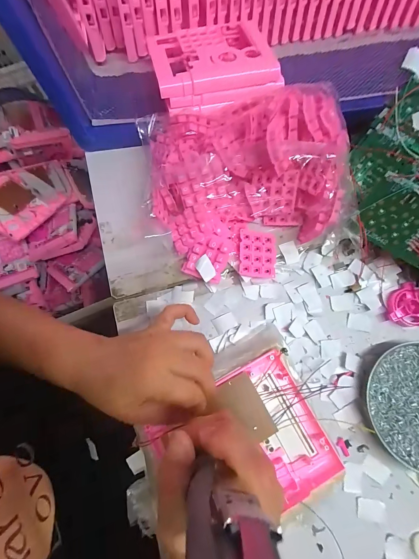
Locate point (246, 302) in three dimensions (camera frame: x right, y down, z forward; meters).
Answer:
(0.049, 0.030, 0.352)

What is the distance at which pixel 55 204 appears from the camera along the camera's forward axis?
67.4cm

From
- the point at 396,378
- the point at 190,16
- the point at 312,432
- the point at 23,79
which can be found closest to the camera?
the point at 312,432

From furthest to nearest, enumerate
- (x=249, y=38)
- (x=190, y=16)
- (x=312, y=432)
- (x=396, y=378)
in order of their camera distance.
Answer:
1. (x=249, y=38)
2. (x=190, y=16)
3. (x=396, y=378)
4. (x=312, y=432)

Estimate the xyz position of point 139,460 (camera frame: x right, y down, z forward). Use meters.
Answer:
(-0.081, 0.210, 0.309)

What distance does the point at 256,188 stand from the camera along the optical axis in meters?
0.349

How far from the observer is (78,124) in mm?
377

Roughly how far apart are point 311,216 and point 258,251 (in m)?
0.076

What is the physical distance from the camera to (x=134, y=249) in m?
0.355

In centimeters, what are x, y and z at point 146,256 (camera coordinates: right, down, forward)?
(-8.4, -3.1, 35.1)

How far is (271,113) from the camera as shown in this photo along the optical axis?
288 millimetres

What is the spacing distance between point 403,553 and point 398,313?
25.4 cm

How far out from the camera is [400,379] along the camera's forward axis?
12.56 inches

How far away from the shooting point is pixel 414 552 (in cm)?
28.5

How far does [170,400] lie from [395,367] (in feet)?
0.900

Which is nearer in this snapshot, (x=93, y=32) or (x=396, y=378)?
(x=396, y=378)

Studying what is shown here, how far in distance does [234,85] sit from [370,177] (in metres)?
0.214

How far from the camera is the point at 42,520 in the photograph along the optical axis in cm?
21.7

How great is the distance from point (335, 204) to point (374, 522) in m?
0.352

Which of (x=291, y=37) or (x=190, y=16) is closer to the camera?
(x=190, y=16)

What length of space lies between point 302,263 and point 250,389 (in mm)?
177

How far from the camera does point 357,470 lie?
1.001 feet

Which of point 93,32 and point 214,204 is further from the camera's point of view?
point 93,32
